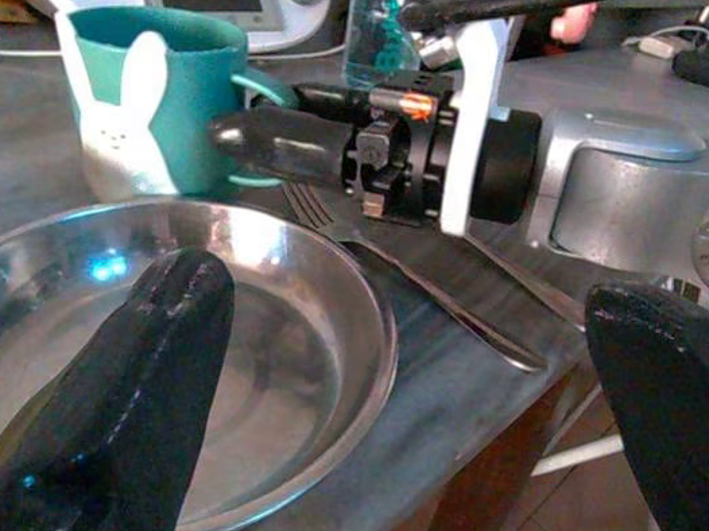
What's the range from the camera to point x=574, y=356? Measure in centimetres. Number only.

24.9

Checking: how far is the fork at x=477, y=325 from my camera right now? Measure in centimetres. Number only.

25.4

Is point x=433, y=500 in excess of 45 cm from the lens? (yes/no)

no

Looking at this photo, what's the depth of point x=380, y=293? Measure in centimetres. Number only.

21.7

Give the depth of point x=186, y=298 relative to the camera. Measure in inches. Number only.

3.2

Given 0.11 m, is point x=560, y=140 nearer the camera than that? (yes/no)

no

